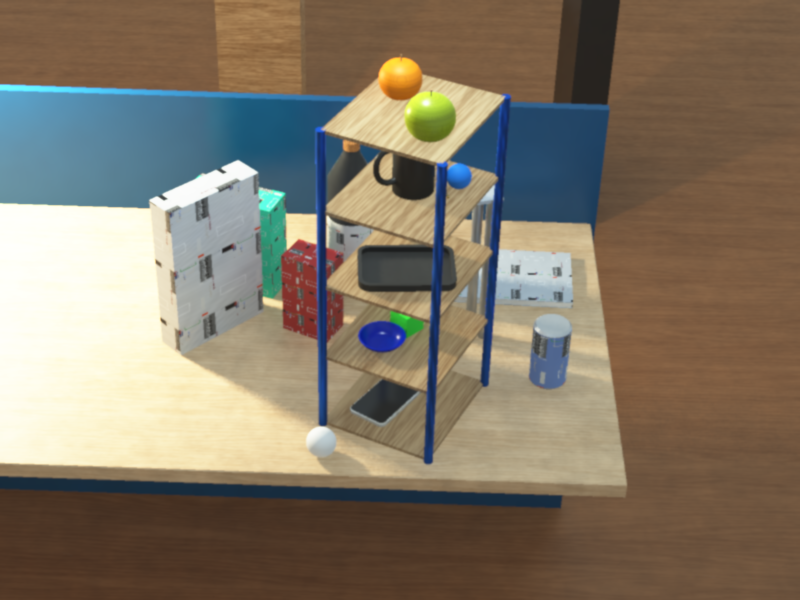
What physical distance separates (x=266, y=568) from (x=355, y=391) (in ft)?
2.955

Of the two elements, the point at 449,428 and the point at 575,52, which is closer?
the point at 449,428

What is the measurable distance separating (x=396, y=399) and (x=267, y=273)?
0.389 meters

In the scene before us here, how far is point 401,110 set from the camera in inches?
88.64

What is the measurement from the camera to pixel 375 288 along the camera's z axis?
235.5 centimetres

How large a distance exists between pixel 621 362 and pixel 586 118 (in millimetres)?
1208

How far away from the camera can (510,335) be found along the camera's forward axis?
274.9cm

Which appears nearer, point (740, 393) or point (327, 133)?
point (327, 133)

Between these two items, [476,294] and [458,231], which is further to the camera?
[458,231]

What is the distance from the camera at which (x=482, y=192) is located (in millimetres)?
2337

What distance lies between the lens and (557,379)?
2613 millimetres

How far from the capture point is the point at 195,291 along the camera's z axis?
103.51 inches

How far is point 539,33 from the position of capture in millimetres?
5503

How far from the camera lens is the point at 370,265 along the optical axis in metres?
2.411

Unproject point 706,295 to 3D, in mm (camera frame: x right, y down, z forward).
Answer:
(862, -13, 4224)

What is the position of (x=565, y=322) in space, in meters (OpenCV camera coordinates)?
(0.285, 0.039, 2.583)

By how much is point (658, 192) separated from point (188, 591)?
209.3 centimetres
